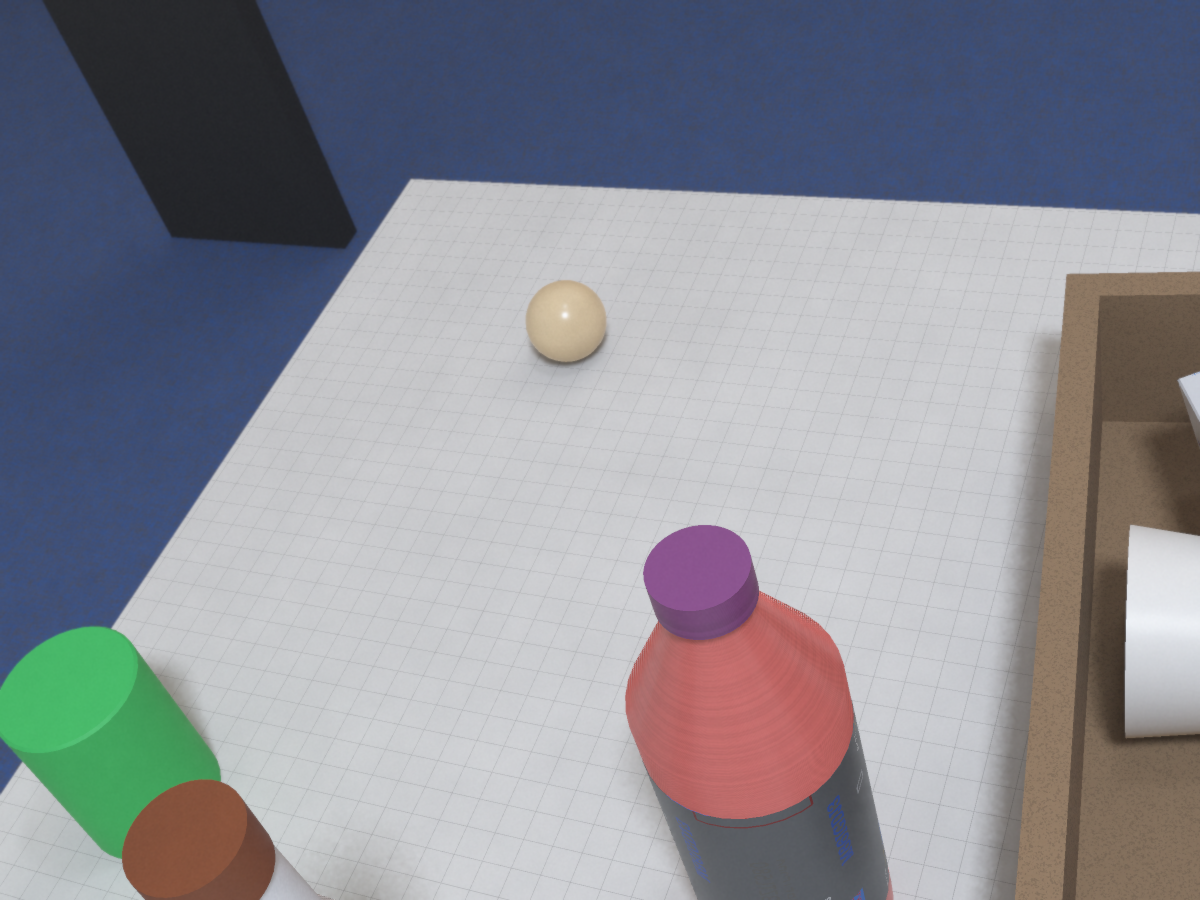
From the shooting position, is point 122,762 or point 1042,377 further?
point 1042,377

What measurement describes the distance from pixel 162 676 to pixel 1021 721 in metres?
0.371

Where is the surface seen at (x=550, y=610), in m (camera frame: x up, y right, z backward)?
(-0.069, -0.021, -0.687)

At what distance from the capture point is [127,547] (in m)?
1.814

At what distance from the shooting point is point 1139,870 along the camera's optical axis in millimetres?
543

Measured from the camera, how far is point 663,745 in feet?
1.512

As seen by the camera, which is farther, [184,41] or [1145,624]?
[184,41]

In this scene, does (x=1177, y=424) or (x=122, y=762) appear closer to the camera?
(x=122, y=762)

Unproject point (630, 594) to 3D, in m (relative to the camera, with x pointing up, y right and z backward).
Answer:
(-0.062, 0.013, -0.683)

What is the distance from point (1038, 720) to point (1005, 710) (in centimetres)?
9.3

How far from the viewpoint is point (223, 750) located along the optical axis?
2.221 ft

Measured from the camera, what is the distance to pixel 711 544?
1.447ft

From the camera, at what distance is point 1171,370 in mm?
652

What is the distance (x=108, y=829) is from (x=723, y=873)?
26.8 cm

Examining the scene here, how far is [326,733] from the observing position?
67.0cm

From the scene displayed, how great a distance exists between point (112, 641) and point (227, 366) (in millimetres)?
1416

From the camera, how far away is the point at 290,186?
2051 millimetres
